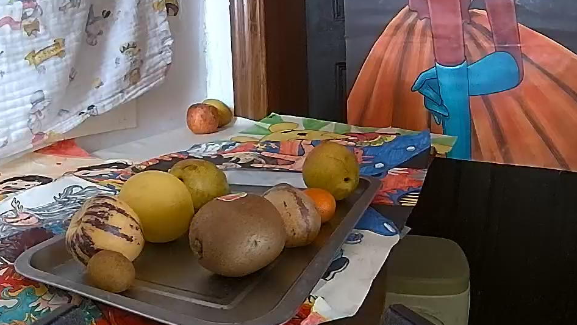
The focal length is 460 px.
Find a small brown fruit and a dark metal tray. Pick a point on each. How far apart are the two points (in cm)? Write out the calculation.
Small brown fruit: at (110, 270), depth ≈ 26.8 cm
Dark metal tray: at (228, 297), depth ≈ 26.6 cm
Gap across the image ≈ 7.3 cm
Depth gap = 26.8 − 26.6 = 0.2 cm
Straight-line distance = √(gap across the image² + depth gap²) = √(7.3² + 0.2²) = 7.3 cm
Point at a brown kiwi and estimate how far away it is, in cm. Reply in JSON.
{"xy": [238, 236], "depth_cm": 27.2}
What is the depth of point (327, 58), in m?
1.037
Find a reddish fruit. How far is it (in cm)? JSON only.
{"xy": [202, 118], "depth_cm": 83.2}
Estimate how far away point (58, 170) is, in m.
0.609
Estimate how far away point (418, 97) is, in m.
0.954
